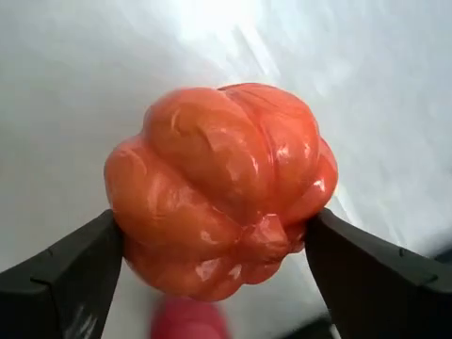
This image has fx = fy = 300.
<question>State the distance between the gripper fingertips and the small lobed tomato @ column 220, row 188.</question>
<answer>About 30 mm.</answer>
